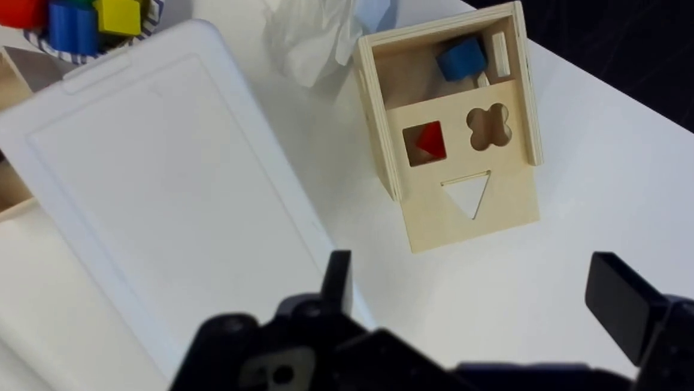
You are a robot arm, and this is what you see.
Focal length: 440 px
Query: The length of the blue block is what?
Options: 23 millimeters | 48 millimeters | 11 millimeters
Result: 48 millimeters
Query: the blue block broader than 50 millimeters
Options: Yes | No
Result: No
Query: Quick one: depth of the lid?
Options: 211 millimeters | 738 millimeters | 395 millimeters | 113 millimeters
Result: 395 millimeters
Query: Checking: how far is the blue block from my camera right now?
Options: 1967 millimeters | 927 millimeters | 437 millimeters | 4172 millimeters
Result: 437 millimeters
